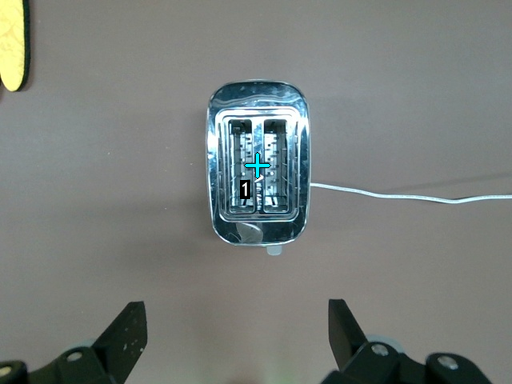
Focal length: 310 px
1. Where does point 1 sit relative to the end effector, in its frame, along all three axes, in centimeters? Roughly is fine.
1 cm right, 7 cm up, 31 cm forward
